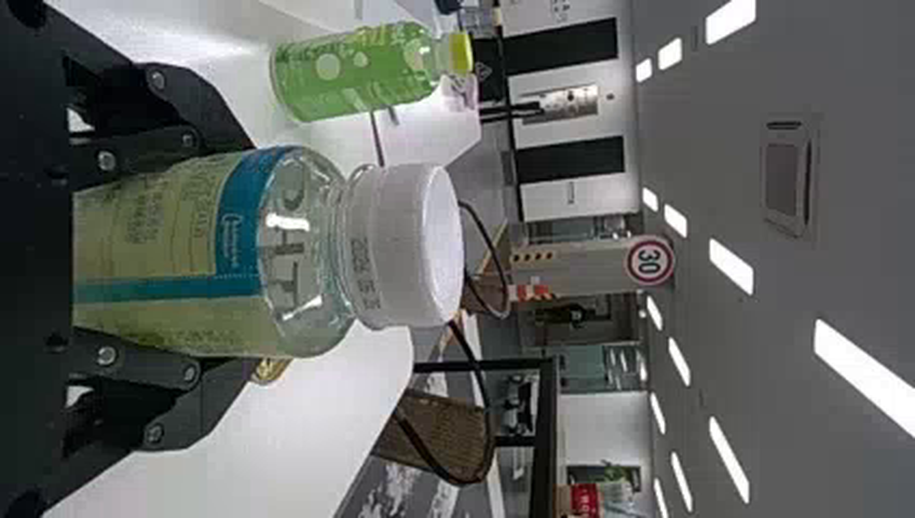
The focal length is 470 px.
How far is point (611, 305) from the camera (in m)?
9.359
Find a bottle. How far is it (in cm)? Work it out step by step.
Pixel: (370, 70)
Edges: (274, 89), (468, 48)
Apparent span = sqrt((468 - 274)^2 + (89 - 48)^2) = 198 px
True span ≈ 15.3 cm
Distance from the camera = focal length * true span / apparent span = 470 * 15.3 / 198 = 36.3 cm
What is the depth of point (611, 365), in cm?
947.8
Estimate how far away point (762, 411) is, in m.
4.314
